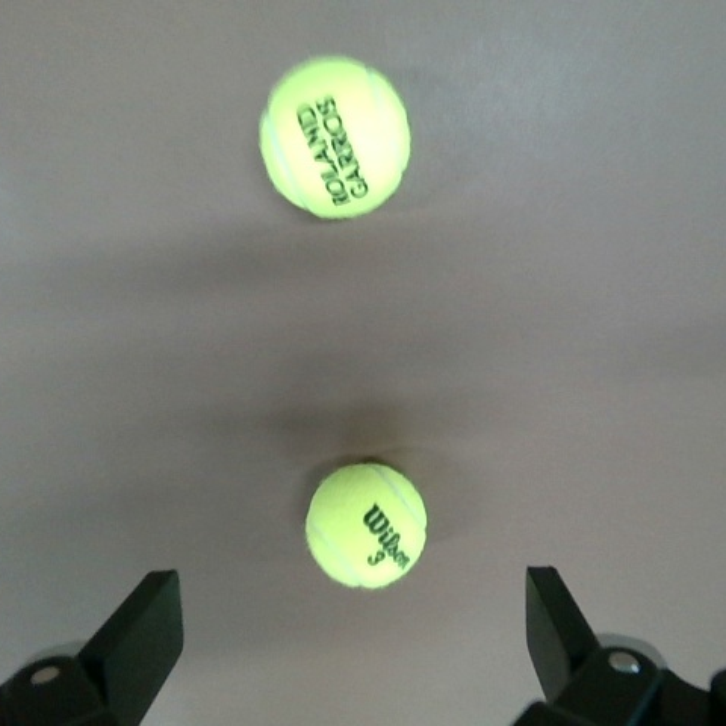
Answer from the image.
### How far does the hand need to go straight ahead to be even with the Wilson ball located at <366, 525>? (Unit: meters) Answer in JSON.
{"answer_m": 0.133}

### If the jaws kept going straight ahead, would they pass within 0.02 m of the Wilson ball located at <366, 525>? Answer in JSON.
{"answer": false}

